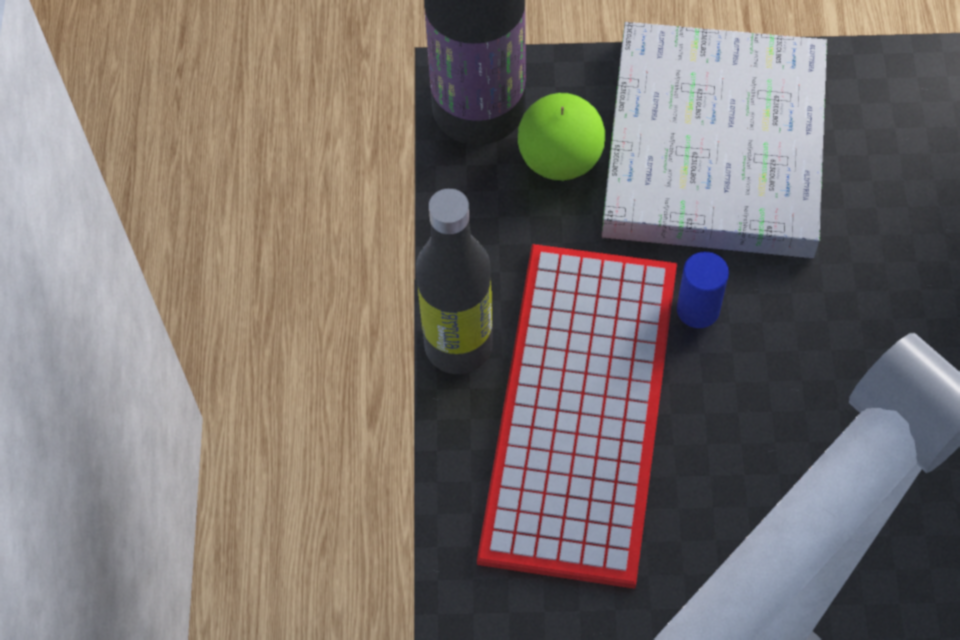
The box at (x=717, y=140) appears at a camera distance of 4.9 feet.
The keyboard at (x=579, y=417) appears at a camera distance of 4.6 feet.
The point at (x=60, y=471) appears at a camera distance of 5.3 feet.
The bottle at (x=454, y=288) appears at a camera distance of 4.3 feet.
The point at (x=767, y=227) appears at a camera distance of 4.8 feet.
The cylinder at (x=702, y=289) appears at a camera distance of 4.6 feet.
In this image, the depth of the point at (x=499, y=375) is roughly 4.7 feet.
Subtracting the depth of the point at (x=844, y=499) from that of the point at (x=835, y=407) gives 1.7 feet.
